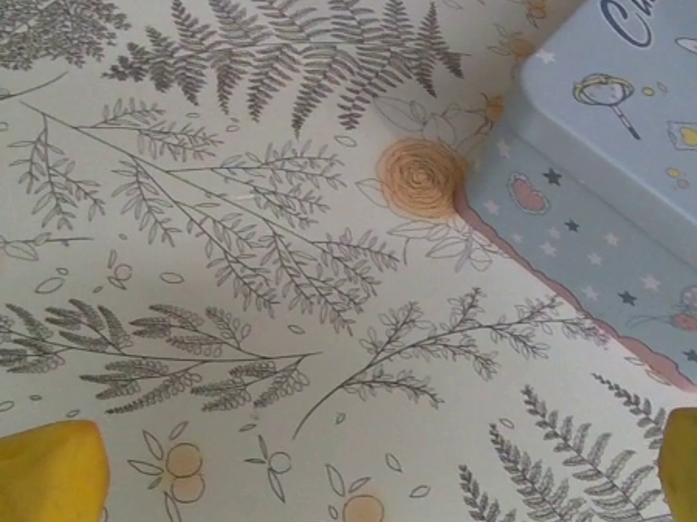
Distance of the spot at pixel column 688, row 384 from the lens? [inches]
8.7

Estimate the distance from the camera to the spot at pixel column 84, row 64. [inches]
9.8

What's the depth to the spot at pixel column 191, row 261? [inches]
8.6

Quick sanity check: the spot at pixel column 408, row 267 more than 16 in out from the camera? Reply YES or NO.
NO

